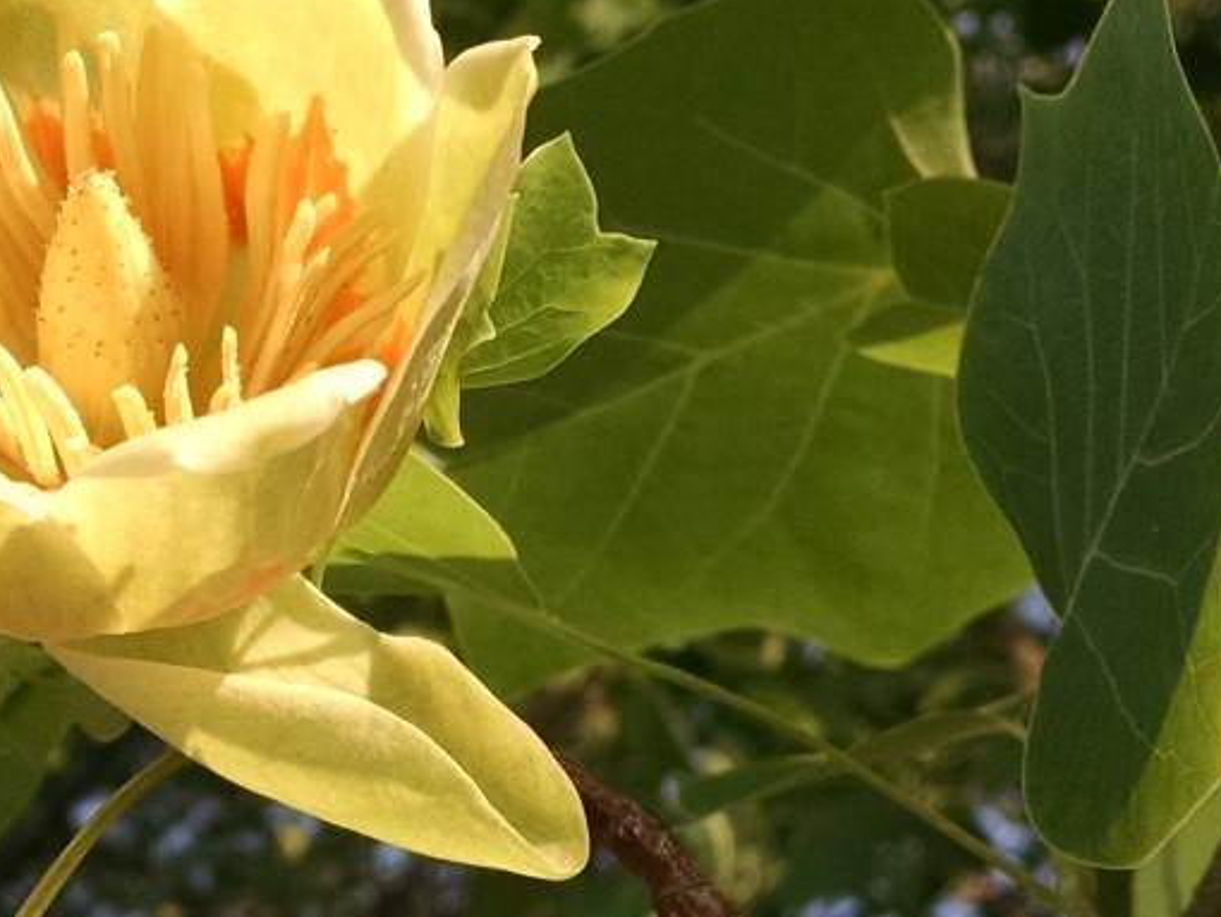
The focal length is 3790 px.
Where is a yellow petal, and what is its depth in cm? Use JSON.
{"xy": [96, 520], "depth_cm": 23.3}
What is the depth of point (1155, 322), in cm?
28.9
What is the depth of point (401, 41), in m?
0.254
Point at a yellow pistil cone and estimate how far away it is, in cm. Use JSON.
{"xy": [104, 305], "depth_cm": 25.8}
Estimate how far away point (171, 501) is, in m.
0.232
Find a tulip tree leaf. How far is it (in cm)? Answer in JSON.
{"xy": [752, 348], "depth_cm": 37.4}
